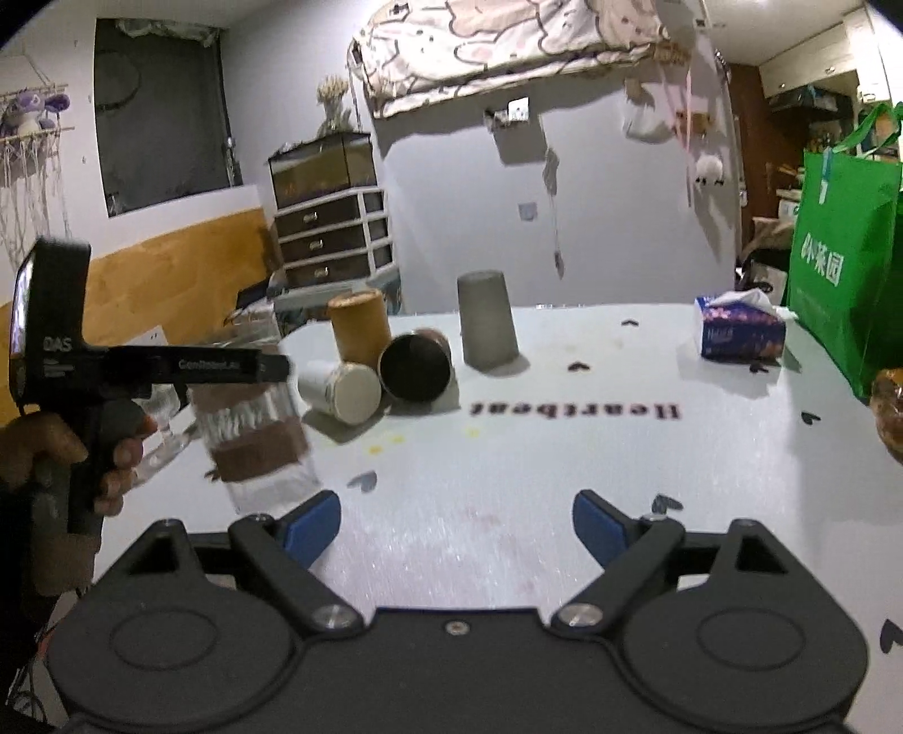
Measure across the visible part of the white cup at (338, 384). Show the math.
Actual size: about 6.0 cm
Opposite edges: (336, 418), (341, 362)
Apparent size = sqrt((341 - 336)^2 + (418 - 362)^2) = 56 px
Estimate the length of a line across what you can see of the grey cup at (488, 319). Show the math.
Actual size: about 6.6 cm
Opposite edges: (461, 324), (512, 315)
Apparent size = sqrt((512 - 461)^2 + (324 - 315)^2) = 52 px
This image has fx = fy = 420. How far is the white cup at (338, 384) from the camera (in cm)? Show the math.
Depth = focal length * actual size / apparent size = 420 * 6.0 / 56 = 45.0 cm
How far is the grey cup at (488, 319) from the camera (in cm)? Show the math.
Depth = focal length * actual size / apparent size = 420 * 6.6 / 52 = 53.3 cm
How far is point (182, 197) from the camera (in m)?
1.125
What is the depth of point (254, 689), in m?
0.037
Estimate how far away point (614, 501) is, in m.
0.293
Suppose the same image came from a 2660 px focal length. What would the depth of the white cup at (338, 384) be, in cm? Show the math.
Depth = focal length * actual size / apparent size = 2660 * 6.0 / 56 = 285.0 cm
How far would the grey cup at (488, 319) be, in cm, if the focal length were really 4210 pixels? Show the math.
Depth = focal length * actual size / apparent size = 4210 * 6.6 / 52 = 534.3 cm
